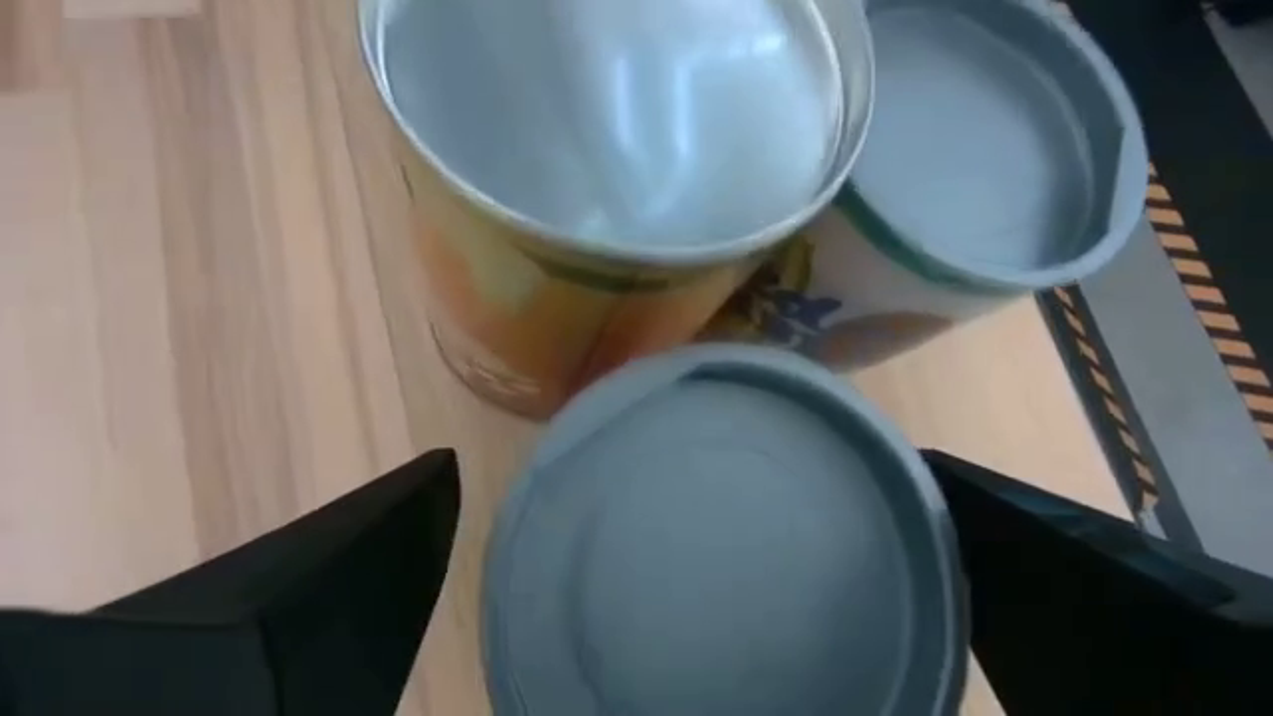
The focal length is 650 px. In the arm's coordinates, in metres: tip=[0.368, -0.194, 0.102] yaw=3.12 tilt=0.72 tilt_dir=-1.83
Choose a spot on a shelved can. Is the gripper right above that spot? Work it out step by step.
Shelved can: pixel (727, 537)
Spot straight below the gripper: (695, 471)
Gap right in the image ≈ -0.002 m
Gap up in the image ≈ -0.012 m
Image right, in the arm's axes = (cos(yaw), sin(yaw)) = (cos(3.12), sin(3.12)) = (-1.000, 0.022)
Image up, in the arm's axes = (-sin(yaw), cos(yaw)) = (-0.022, -1.000)
Move = gap right · image right + gap up · image up = -0.002 · (-1.000, 0.022) + (-0.012) · (-0.022, -1.000) = (0.002, 0.012) m
Target = tip + move = (0.368, -0.194) + (0.002, 0.012) = (0.370, -0.182) m
Distance to move = √(0.002² + 0.012²) = 0.012 m
Lined up (within 0.02 m)? 0.012 < 0.02, so yes
